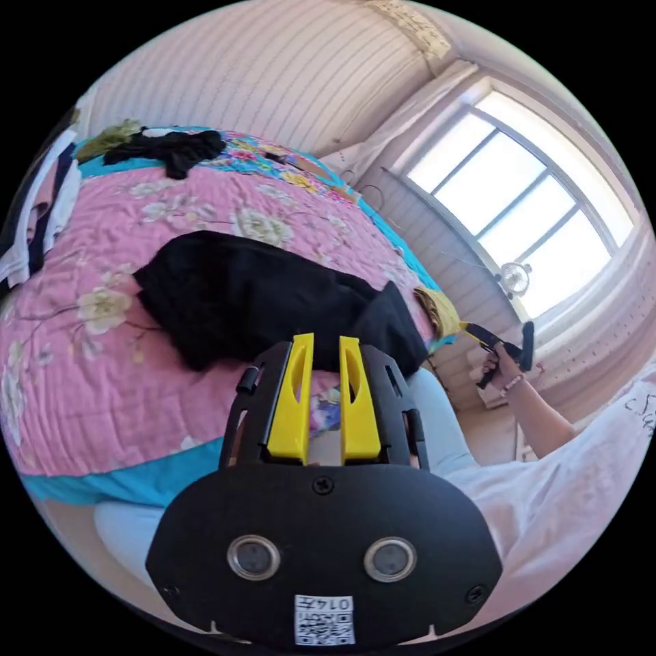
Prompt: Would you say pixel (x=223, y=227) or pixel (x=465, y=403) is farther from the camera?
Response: pixel (x=465, y=403)

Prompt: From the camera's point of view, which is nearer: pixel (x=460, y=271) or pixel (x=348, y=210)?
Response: pixel (x=348, y=210)

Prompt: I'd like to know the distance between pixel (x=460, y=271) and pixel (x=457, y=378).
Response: approximately 40.3 inches

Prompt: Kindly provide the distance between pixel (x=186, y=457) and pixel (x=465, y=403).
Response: approximately 84.9 inches

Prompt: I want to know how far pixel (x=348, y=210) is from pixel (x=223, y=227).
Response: approximately 32.0 inches

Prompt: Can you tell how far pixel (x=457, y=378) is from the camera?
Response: approximately 64.2 inches

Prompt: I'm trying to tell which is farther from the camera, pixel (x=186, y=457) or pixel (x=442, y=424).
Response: pixel (x=442, y=424)

